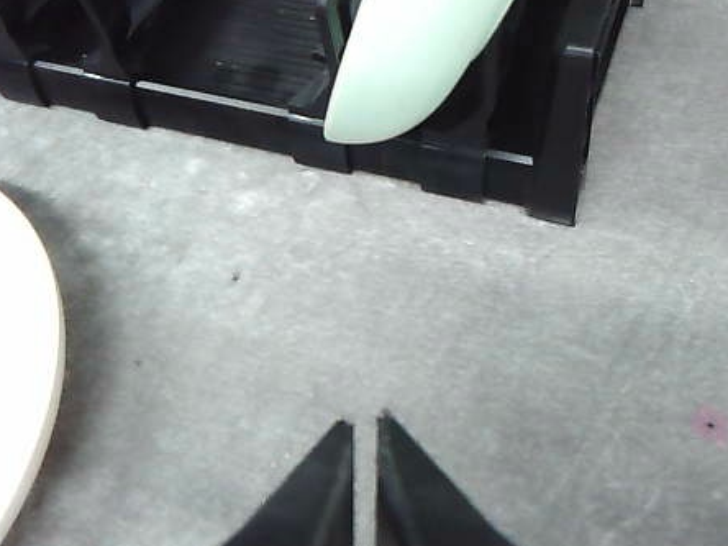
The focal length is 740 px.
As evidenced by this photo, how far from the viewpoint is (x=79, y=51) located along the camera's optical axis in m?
0.31

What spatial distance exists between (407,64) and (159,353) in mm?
140

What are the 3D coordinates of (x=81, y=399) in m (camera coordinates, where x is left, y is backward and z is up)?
(0.095, -0.249, -0.042)

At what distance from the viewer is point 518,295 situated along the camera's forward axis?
0.787ft

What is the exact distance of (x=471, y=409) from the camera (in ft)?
0.74

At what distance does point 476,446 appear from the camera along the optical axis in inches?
8.62

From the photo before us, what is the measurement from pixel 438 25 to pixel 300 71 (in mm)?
152

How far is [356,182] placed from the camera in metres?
0.27

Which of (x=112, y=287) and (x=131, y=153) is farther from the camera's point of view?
(x=131, y=153)

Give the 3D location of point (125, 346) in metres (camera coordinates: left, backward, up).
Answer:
(0.082, -0.256, -0.025)

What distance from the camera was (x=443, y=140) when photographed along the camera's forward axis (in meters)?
0.25

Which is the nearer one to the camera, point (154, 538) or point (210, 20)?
point (154, 538)

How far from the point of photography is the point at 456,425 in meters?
0.22

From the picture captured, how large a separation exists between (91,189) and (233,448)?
127 millimetres

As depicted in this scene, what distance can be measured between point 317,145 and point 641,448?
0.485 ft

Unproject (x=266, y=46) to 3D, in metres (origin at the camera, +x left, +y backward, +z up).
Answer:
(0.041, -0.308, 0.094)

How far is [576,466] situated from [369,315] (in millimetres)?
79

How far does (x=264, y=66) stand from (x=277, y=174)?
52mm

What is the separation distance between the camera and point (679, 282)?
23.3 cm

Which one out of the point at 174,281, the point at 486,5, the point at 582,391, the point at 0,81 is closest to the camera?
the point at 486,5

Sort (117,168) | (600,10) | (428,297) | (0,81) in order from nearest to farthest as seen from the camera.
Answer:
1. (600,10)
2. (428,297)
3. (117,168)
4. (0,81)

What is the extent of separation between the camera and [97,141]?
1.003 ft

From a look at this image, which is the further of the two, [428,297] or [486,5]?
[428,297]
